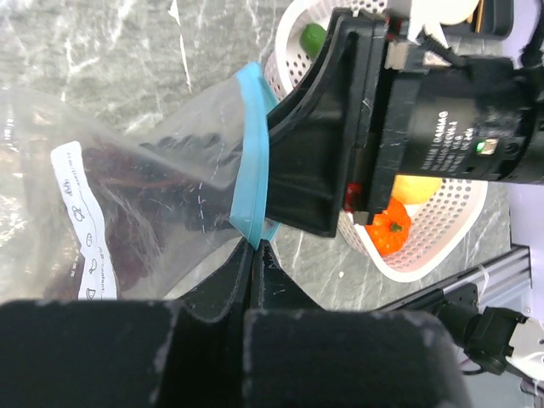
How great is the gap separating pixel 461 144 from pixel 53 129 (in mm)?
331

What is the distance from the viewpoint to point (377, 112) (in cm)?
14.5

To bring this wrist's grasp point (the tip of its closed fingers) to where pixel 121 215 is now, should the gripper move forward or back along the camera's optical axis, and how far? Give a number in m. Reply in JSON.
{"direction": "forward", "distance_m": 0.149}

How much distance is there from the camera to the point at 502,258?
660mm

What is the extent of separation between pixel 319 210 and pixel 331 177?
2.0 cm

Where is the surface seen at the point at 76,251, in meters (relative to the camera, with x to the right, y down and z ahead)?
(-0.182, 0.042, 0.308)

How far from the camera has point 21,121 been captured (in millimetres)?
298

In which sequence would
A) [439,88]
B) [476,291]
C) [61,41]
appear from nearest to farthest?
[439,88]
[61,41]
[476,291]

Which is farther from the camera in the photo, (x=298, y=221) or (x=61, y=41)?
(x=61, y=41)

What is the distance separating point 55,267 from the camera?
308 mm

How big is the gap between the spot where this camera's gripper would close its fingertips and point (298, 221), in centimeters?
3.5

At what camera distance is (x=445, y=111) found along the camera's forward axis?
146mm

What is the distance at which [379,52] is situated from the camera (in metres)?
0.123

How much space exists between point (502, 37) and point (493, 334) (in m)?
0.504

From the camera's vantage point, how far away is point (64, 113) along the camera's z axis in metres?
0.312

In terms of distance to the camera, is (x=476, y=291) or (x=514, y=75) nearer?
(x=514, y=75)

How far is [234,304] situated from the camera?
7.7 centimetres

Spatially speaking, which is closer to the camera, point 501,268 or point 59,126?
point 59,126

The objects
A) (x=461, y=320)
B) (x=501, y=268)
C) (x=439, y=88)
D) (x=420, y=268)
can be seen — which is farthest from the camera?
(x=501, y=268)

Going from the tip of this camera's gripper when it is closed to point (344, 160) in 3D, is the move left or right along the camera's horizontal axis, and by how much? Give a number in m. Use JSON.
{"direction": "right", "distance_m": 0.039}

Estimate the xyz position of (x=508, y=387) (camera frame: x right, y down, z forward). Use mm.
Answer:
(499, 379, 691)

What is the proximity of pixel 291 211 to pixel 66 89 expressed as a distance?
0.885 feet

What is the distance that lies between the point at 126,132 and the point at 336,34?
273 millimetres

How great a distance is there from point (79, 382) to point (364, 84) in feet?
0.428

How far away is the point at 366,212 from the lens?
0.537ft

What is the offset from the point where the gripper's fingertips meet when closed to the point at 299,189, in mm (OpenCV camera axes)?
(20, -26, 20)

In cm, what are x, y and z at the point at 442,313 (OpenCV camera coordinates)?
(28.4, 17.7, 54.5)
